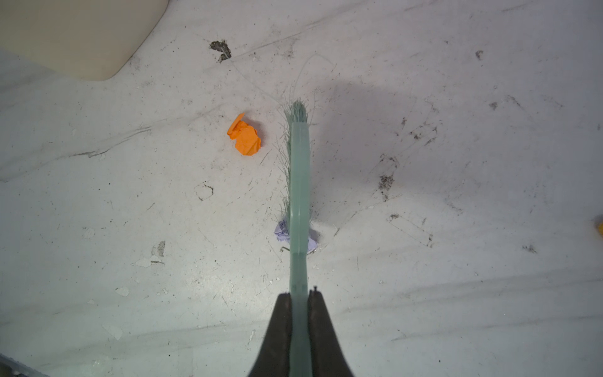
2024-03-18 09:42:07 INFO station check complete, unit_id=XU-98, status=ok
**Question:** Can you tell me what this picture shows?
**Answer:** A gripper holds a pale green brush with bristles over a scuffed whitish surface, with small crumpled orange and lavender pieces nearby and a cream-coloured object in the top left corner.

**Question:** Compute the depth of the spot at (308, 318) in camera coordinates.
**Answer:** Roughly 80 millimeters.

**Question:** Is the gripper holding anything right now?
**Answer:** Yes, the dark jaws appear to be holding the pale green handle of a brush.

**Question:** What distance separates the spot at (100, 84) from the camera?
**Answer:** Roughly 286 millimeters.

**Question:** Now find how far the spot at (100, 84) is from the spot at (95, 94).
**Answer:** Roughly 14 millimeters.

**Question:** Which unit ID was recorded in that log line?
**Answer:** The log line records the unit ID as XU-98.

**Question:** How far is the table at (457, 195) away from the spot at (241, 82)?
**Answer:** Roughly 278 millimeters.

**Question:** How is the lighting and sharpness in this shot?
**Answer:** The lighting is soft and rather dim, with darker corners and a faint shadow, and the picture is a little soft but clear enough to make things out.

